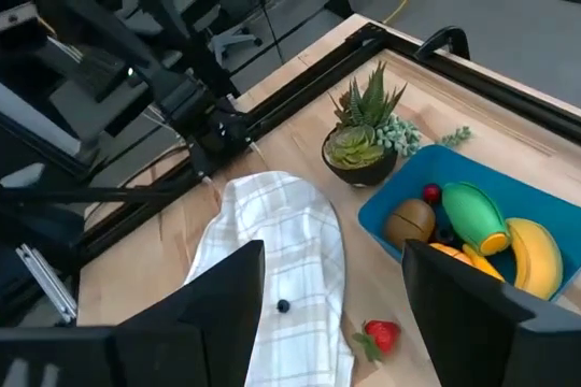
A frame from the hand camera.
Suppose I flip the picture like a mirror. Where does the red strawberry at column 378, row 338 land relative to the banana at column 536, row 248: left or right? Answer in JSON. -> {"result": "right"}
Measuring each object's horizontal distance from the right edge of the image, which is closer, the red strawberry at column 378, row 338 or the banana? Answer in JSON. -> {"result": "the banana"}
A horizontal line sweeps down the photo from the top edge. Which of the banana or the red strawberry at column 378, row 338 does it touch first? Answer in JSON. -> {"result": "the banana"}
